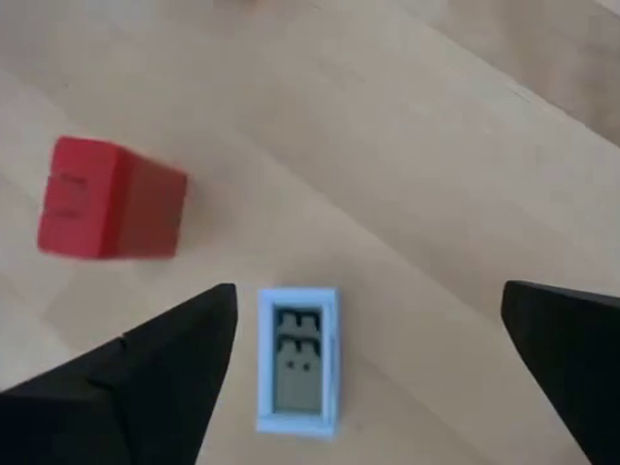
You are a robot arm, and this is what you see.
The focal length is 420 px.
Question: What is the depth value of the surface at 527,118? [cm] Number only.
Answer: 17.9

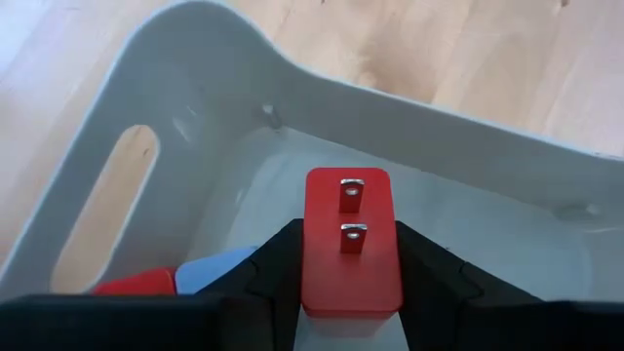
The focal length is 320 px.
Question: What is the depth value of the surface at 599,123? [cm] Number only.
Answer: 16.0

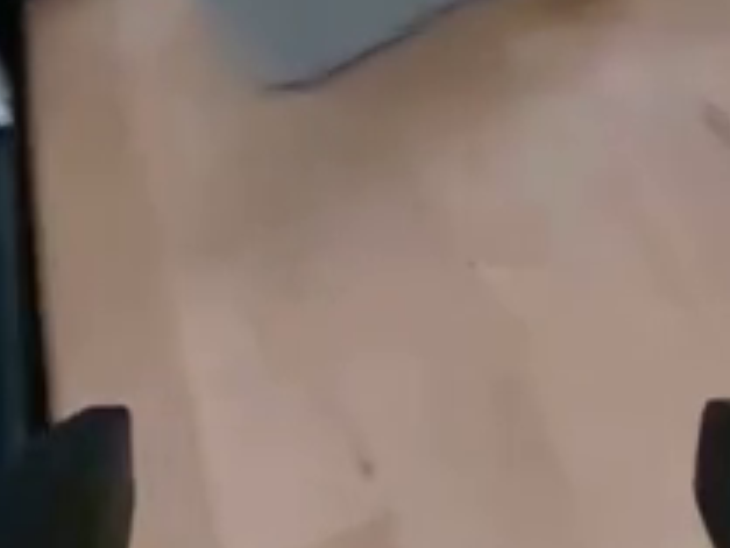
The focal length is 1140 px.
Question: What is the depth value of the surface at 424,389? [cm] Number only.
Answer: 33.1

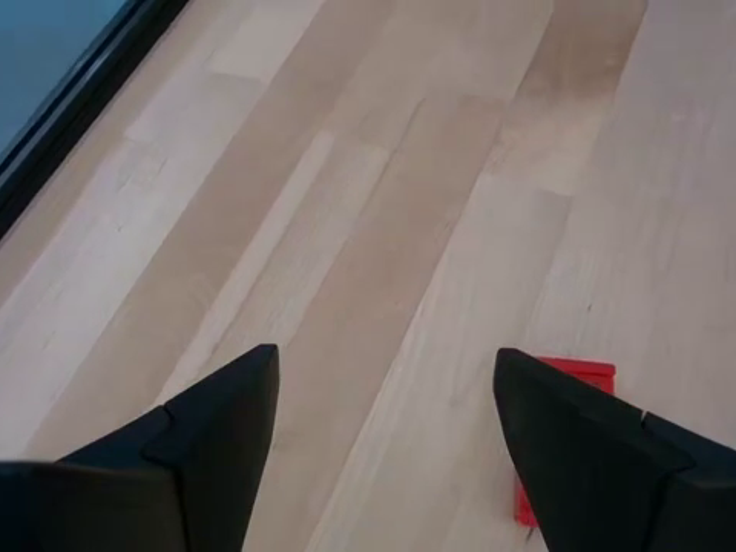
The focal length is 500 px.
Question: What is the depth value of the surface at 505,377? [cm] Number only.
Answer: 10.2

